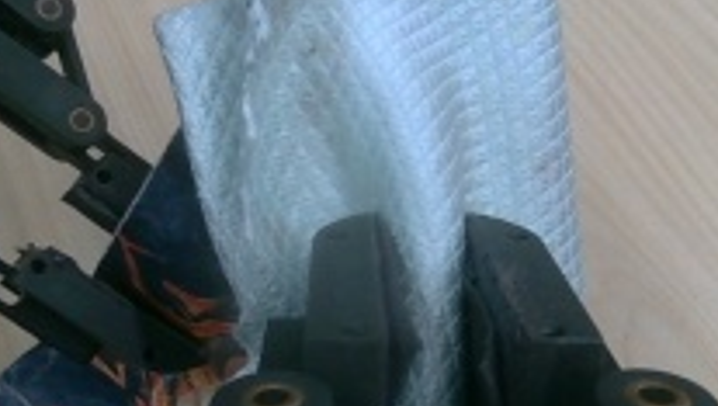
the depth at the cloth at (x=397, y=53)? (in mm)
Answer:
It's roughly 101 millimetres from the lens.
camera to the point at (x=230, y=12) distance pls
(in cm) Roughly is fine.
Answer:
Its depth is about 10 centimetres.
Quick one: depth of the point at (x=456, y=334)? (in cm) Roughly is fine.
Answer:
I'd say 9 centimetres.
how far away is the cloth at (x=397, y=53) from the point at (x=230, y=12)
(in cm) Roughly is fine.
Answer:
Somewhere around 2 centimetres.
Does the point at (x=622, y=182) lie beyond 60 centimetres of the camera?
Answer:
no
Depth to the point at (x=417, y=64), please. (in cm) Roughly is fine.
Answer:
Around 10 centimetres.
